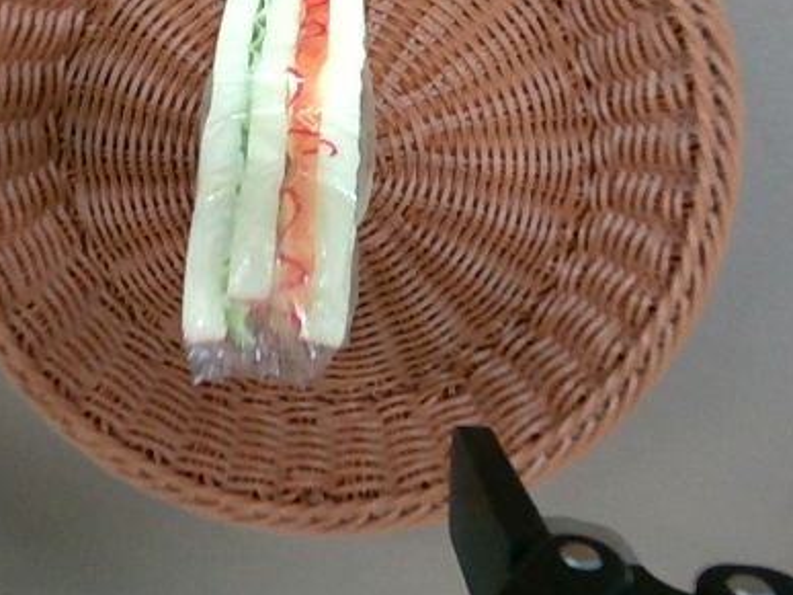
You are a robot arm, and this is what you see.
1. Horizontal and vertical move so the jaws point at the round reddish-brown wicker basket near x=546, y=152 in centimetres?
11.9 cm right, 3.8 cm up
2. Along the approach direction, how far is the round reddish-brown wicker basket past the fingertips in centimetres?
16.4 cm
3. Report the sandwich's offset above or below the gripper's aim line in the end effector's frame. (in centimetres)
4.3 cm up
4. How far must the jaws travel forward to reach the level of the sandwich in centimetres?
8.3 cm
